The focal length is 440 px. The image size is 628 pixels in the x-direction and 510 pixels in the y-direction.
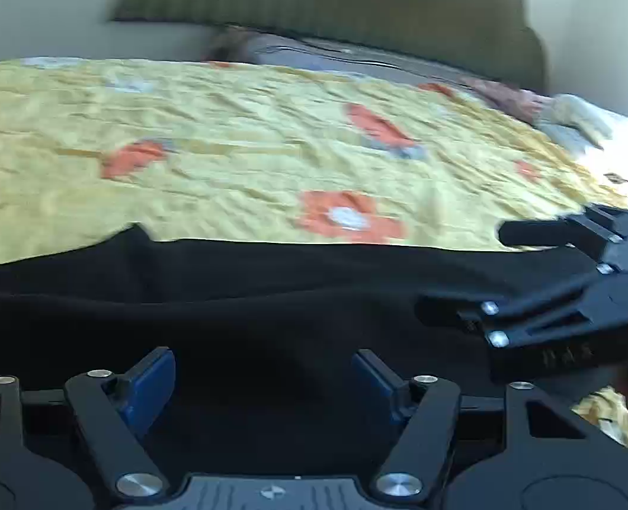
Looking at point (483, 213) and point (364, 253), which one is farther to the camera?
point (483, 213)

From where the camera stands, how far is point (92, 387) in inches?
3.45

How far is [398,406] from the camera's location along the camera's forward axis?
0.338 ft

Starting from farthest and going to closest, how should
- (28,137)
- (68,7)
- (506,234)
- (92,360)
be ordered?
(68,7) → (28,137) → (506,234) → (92,360)

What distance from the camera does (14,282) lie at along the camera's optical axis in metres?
0.204

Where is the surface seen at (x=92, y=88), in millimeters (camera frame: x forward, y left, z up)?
(517, 296, 229)

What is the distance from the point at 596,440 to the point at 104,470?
0.089m

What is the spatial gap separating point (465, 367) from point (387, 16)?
5.405 feet

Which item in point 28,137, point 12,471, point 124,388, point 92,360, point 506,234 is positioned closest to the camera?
point 12,471

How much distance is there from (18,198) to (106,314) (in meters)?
0.188

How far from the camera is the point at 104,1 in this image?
3.735ft

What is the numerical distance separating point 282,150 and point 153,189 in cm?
16.2

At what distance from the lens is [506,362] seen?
0.165 m

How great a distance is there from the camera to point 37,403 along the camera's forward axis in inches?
3.04

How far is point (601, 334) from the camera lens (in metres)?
0.145

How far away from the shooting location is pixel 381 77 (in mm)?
1117

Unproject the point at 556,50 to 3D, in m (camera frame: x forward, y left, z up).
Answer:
(2.005, -1.379, 1.119)

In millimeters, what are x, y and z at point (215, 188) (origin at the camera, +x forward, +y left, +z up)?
(371, 84, 58)

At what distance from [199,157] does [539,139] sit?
0.795 m

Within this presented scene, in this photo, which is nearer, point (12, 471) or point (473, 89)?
point (12, 471)

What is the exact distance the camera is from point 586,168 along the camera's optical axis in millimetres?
847

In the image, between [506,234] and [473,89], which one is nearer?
[506,234]

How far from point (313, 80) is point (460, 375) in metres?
0.675
